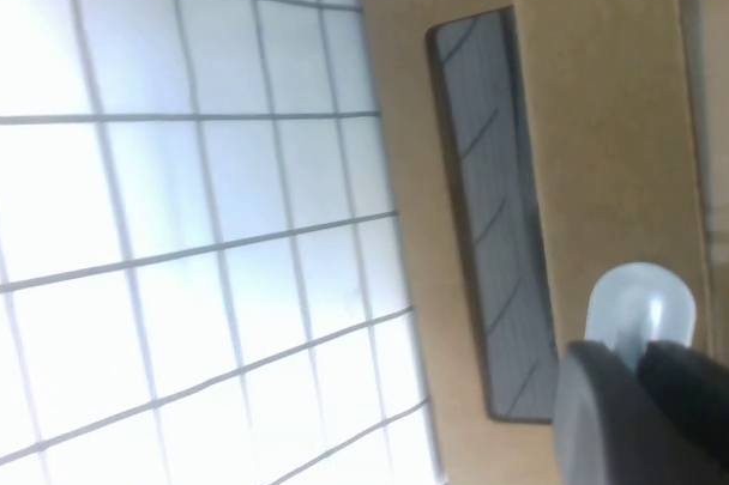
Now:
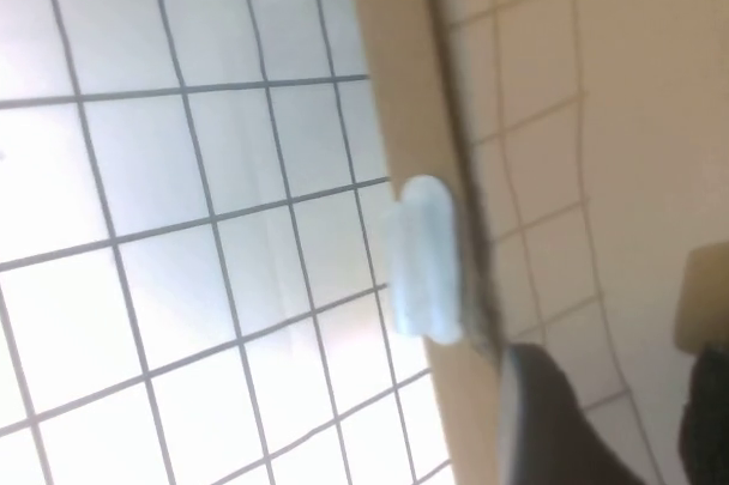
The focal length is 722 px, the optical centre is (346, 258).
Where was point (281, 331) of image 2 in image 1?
[211, 388]
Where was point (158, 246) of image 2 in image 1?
[75, 290]
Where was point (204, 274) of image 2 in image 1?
[127, 324]
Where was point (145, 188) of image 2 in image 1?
[64, 223]
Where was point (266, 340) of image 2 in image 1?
[194, 399]
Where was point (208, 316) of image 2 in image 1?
[128, 372]
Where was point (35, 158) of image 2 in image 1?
out of view
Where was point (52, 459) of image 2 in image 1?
out of view
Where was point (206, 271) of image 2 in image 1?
[130, 320]
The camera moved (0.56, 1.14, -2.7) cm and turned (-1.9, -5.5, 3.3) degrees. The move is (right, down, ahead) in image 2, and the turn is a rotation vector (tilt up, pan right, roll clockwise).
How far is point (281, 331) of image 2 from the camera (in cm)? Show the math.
In image 1: (211, 388)
Lens distortion: small
Without the rotation = (211, 388) rotated by (1.9, 5.5, -3.3) degrees = (289, 367)
Disparity in y = 367 - 331 = 36 px
Pixels from centre = 367 - 258 = 109 px
Depth = (focal length * move down - pixels from centre * move ahead) / disparity = (722 * 1.14 - 109 * (-2.7)) / 36 = (823.08 - (-294.3)) / 36 = 1117.38 / 36 = 31.0 cm
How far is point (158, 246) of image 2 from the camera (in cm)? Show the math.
In image 1: (75, 290)
Lens distortion: small
Without the rotation = (75, 290) rotated by (1.9, 5.5, -3.3) degrees = (153, 279)
Disparity in y = 279 - 246 = 33 px
Pixels from centre = 279 - 258 = 21 px
Depth = (focal length * move down - pixels from centre * move ahead) / disparity = (722 * 1.14 - 21 * (-2.7)) / 33 = (823.08 - (-56.7)) / 33 = 879.78 / 33 = 26.7 cm
